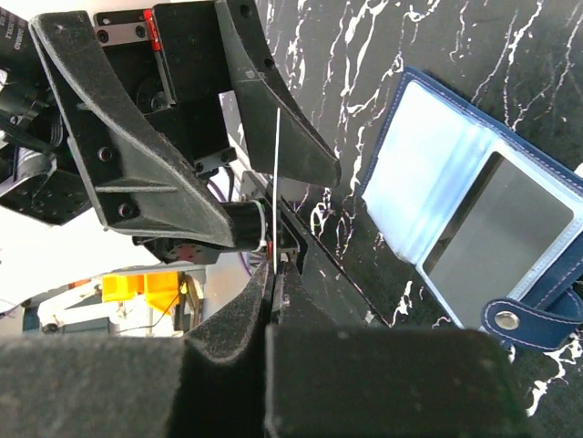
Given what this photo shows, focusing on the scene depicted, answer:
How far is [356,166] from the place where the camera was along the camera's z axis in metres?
0.324

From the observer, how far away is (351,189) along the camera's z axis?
33.3 cm

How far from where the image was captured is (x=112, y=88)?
170 mm

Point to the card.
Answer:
(276, 173)

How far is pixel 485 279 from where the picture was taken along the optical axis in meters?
0.204

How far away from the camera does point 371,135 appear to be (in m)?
0.305

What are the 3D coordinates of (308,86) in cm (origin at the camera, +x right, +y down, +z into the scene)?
(1.7, -13.2, 39.3)

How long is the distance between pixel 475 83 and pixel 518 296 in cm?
11.7

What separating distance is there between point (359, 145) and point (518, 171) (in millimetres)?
148

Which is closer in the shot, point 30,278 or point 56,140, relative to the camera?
point 56,140

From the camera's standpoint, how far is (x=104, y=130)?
0.185 metres

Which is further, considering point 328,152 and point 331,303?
point 331,303

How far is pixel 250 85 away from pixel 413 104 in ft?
0.343

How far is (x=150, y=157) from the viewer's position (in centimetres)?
16.8

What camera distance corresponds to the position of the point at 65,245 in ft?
1.352

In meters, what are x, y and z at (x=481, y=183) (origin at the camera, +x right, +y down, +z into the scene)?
(0.100, -0.019, 0.207)

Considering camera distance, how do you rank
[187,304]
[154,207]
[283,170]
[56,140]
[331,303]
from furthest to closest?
1. [187,304]
2. [331,303]
3. [56,140]
4. [283,170]
5. [154,207]

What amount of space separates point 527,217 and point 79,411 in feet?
0.654
